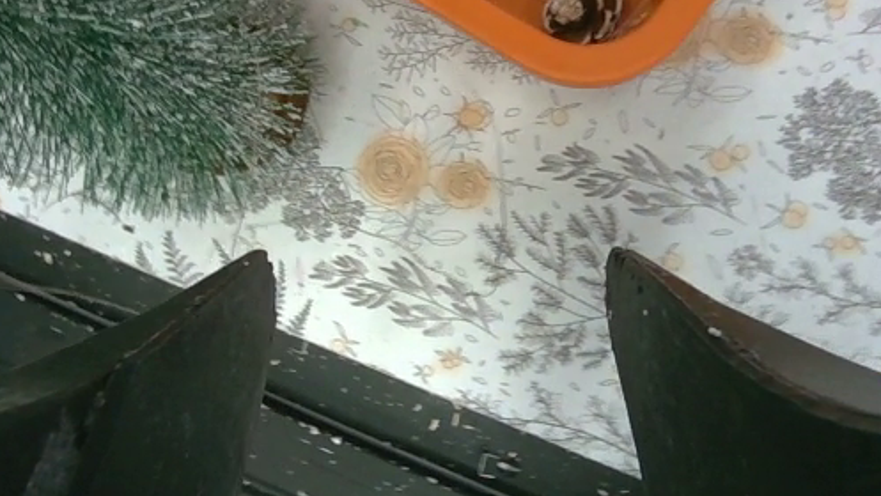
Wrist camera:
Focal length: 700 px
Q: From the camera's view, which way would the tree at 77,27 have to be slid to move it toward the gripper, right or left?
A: right
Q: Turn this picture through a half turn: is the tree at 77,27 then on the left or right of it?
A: right
